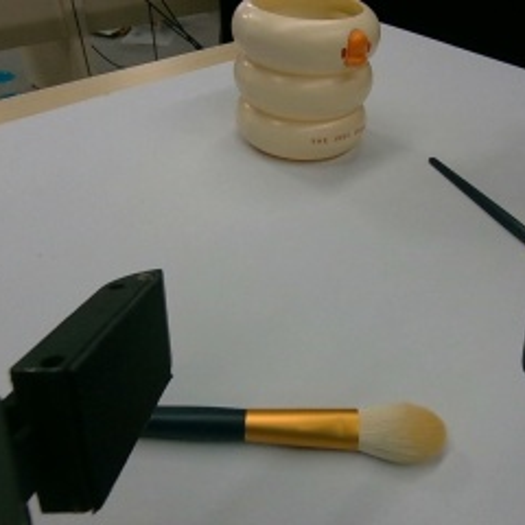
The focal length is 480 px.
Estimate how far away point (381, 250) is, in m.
0.29
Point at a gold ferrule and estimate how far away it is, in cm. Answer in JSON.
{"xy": [305, 427], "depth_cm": 19.2}
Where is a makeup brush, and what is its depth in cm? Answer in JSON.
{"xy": [397, 432], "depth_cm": 19.1}
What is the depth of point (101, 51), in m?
2.23
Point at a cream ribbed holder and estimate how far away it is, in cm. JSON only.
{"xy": [305, 40], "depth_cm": 29.6}
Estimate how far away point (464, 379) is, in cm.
22.5
